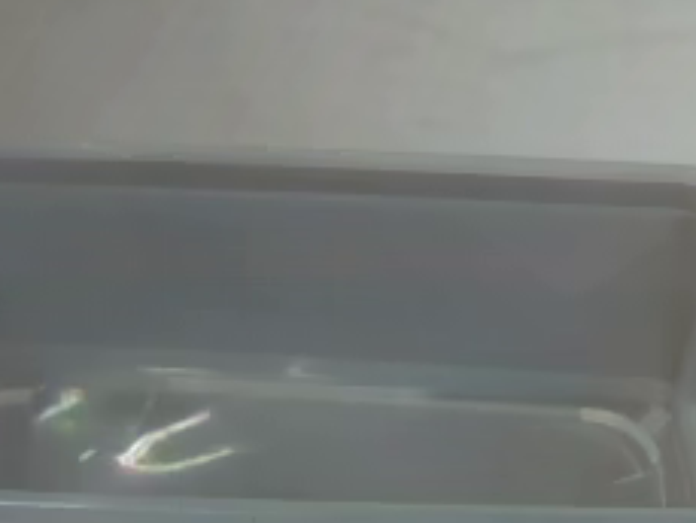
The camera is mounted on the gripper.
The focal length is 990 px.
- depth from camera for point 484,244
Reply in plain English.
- From where the picture was taken, point 484,244 is about 37.1 centimeters away.
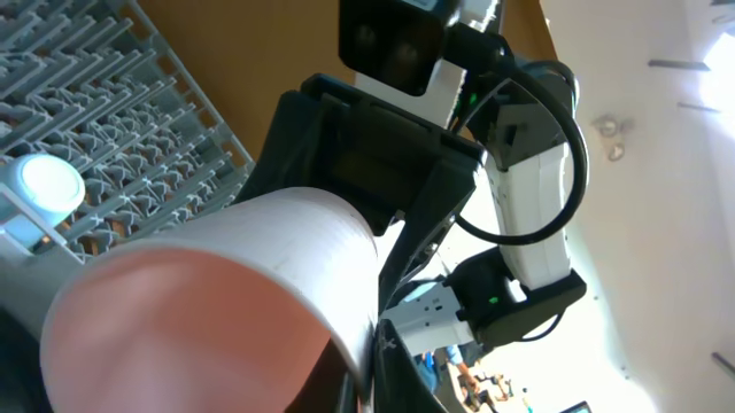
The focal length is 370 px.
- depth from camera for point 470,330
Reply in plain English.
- From where the picture was taken, point 470,330 is about 42.2 centimeters away.
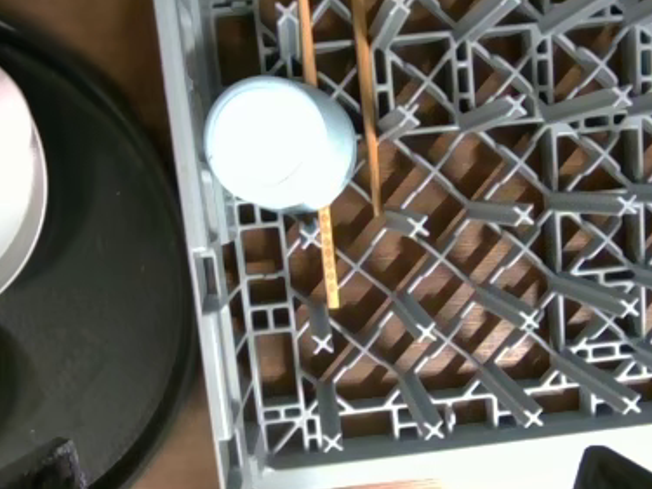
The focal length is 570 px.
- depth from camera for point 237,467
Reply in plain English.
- From where the picture was taken, point 237,467 is about 28.9 centimeters away.
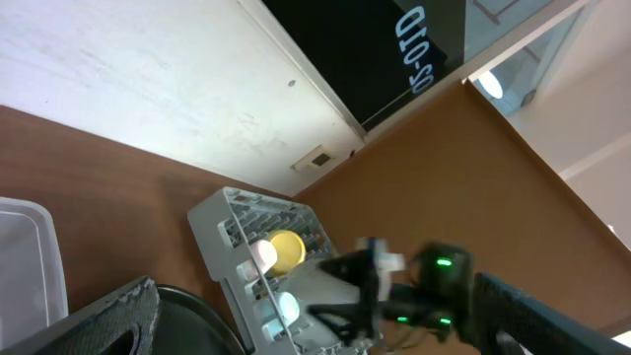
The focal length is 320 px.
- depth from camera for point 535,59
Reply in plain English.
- From where the picture was taken, point 535,59 is about 181.8 centimeters away.
